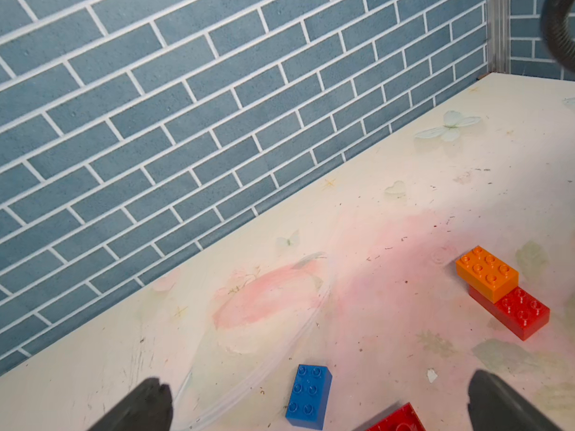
Query: Imagine looking back at the camera from the far side of the scene. Would the blue brick @ (308, 394) be on your left or right compared to the orange brick @ (486, 272)?
Result: Right.
Query: Pulling a string tight with the blue brick @ (308, 394) as the anchor and the orange brick @ (486, 272) as the far end, which way does it stretch in the image, left or right?
Result: Right.
